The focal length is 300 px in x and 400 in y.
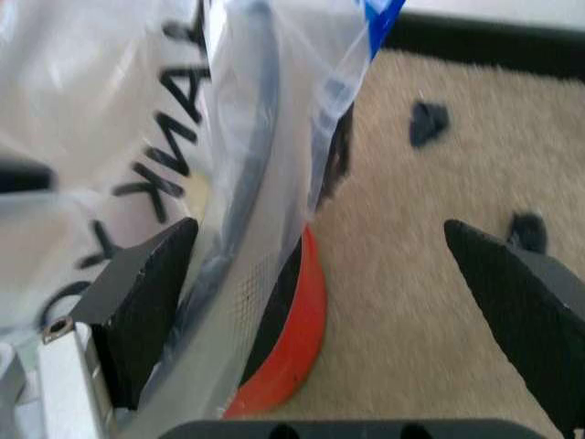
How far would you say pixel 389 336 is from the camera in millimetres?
325

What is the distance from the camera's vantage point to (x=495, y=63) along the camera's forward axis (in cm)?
38.9

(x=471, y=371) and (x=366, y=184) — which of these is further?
(x=366, y=184)

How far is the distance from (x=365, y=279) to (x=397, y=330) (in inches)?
2.17

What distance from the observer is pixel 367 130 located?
0.424 meters

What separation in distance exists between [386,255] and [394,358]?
8.9 cm

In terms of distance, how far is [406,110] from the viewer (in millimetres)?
417

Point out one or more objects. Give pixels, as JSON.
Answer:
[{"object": "bin", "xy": [288, 339]}]

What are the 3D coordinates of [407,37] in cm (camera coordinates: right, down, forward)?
(17.3, -19.9, 43.5)

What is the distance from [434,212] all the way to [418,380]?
0.147 metres

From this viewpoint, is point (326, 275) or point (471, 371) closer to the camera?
point (471, 371)

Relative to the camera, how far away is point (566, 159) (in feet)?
1.092

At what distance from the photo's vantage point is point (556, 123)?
349 mm

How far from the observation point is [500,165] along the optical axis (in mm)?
353

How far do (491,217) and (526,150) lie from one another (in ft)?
0.262

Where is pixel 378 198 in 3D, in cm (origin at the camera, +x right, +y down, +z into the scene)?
(11.6, -2.1, 38.5)

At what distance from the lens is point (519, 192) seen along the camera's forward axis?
0.336 metres
